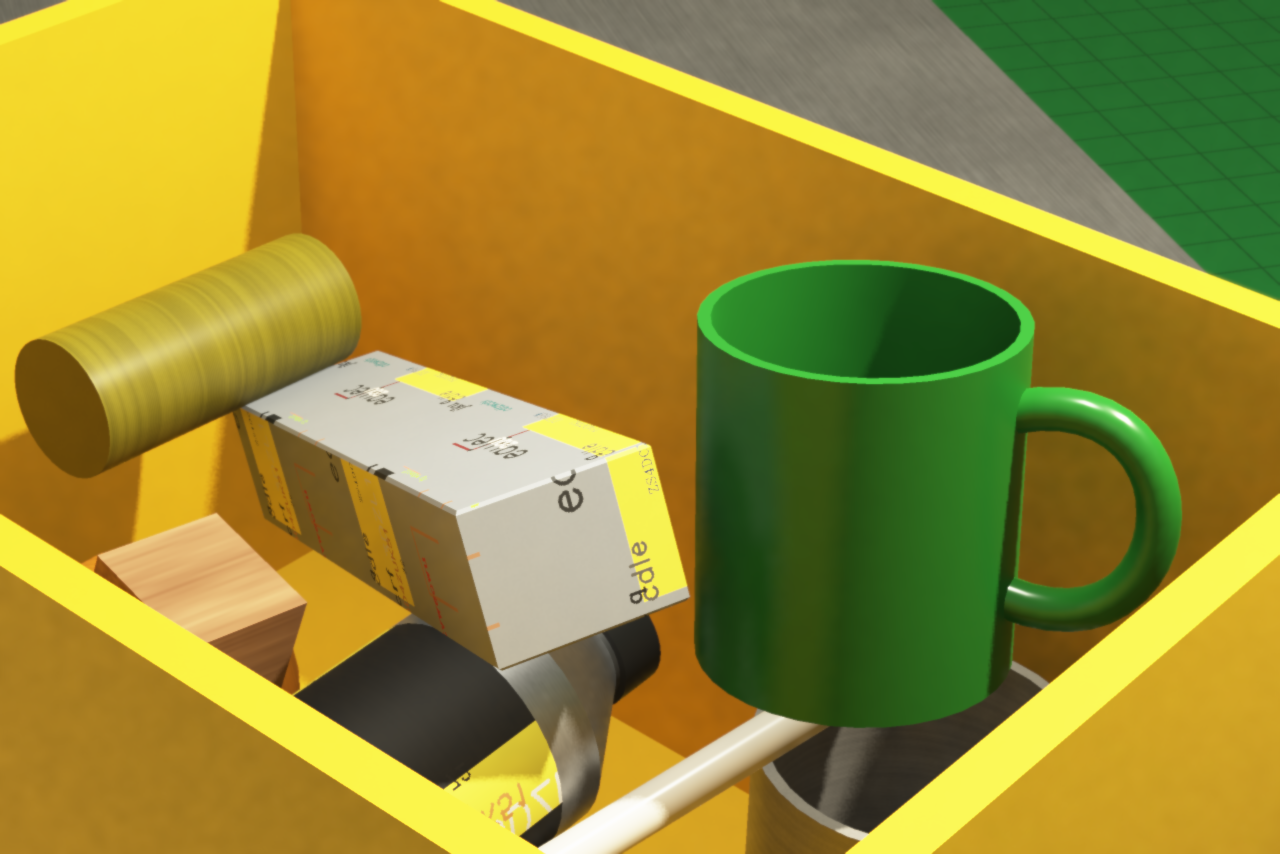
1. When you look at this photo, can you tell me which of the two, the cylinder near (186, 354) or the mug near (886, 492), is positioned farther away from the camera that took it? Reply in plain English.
I think the cylinder.
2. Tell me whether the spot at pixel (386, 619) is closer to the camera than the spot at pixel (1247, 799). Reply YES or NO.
NO
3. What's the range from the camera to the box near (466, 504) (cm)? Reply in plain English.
Roughly 53.8 cm from the viewpoint.
